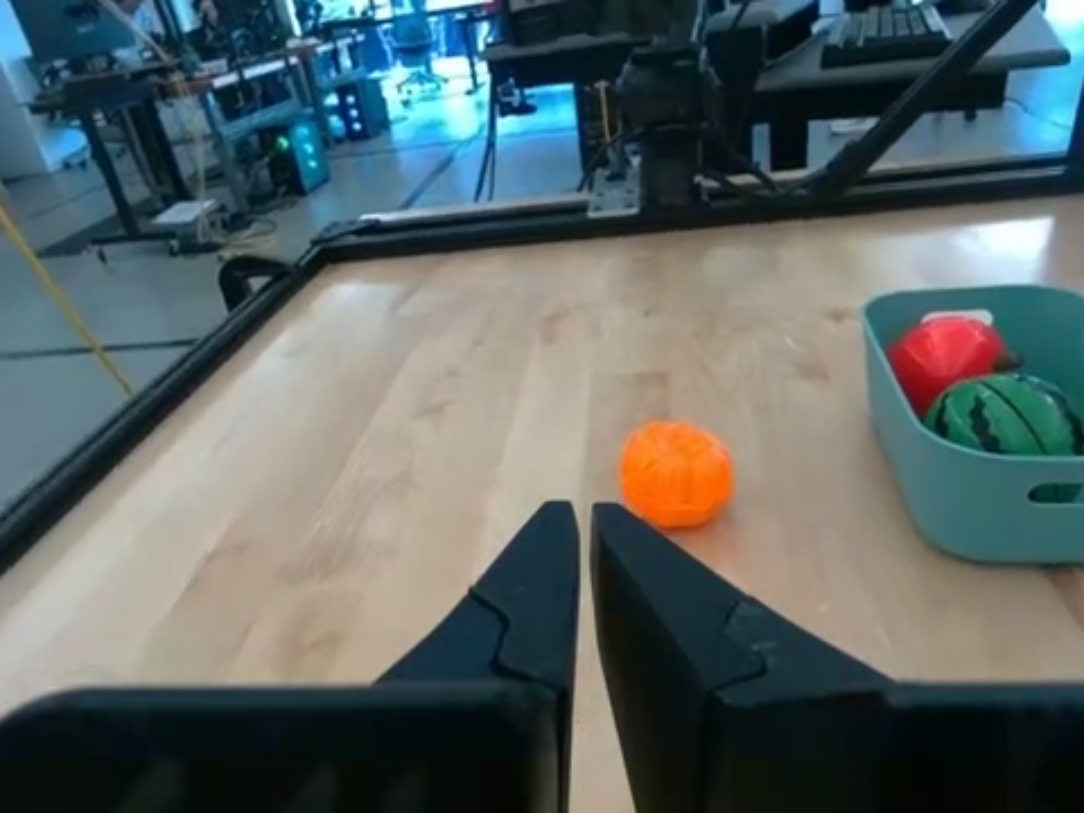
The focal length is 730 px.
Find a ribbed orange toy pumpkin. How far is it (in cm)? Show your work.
Pixel: (678, 473)
Edges: (619, 475), (732, 475)
Apparent span = 732 - 619 = 113 px
Real span ~ 5.1 cm
Depth = focal length * real span / apparent span = 730 * 5.1 / 113 = 32.9 cm
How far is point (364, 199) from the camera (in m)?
3.92
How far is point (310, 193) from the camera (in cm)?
433.5
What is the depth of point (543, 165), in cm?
314.7
